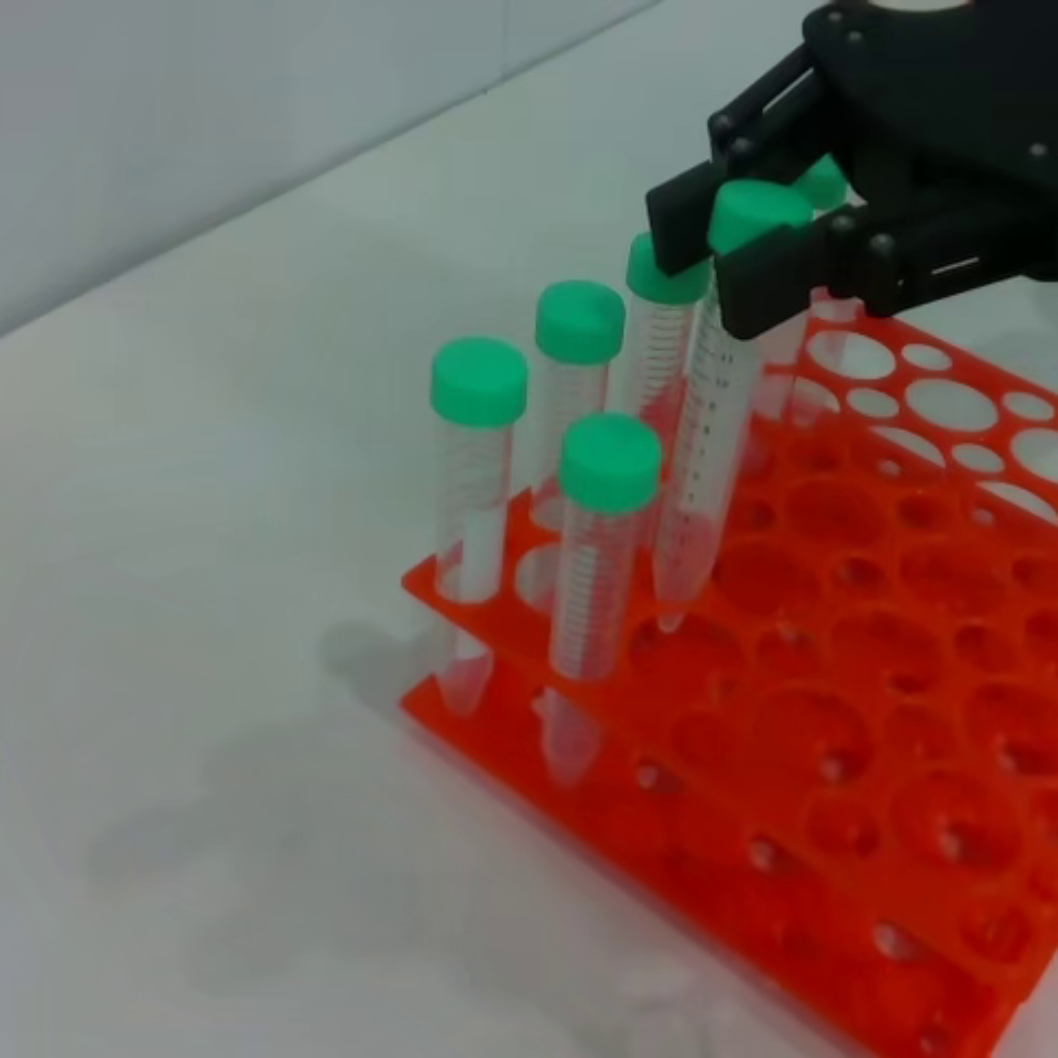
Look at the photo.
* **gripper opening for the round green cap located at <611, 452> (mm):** 20
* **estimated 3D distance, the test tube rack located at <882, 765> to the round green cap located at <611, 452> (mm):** 97
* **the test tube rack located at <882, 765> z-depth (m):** 0.299
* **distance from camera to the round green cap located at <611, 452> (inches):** 10.4
